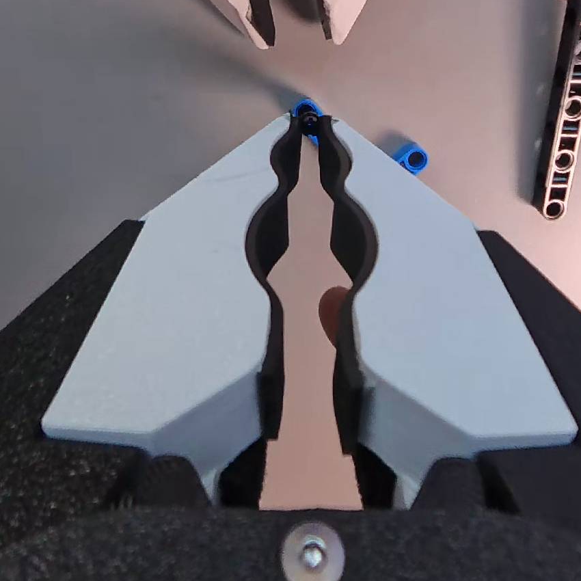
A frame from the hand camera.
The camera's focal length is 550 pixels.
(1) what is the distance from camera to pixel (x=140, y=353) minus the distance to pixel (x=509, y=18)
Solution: approximately -2.7 inches
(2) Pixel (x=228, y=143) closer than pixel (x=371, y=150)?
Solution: no
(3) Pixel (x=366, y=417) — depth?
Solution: approximately 3.1 inches
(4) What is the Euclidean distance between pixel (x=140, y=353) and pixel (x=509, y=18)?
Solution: approximately 5.5 inches
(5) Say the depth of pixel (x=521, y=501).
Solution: approximately 2.5 inches
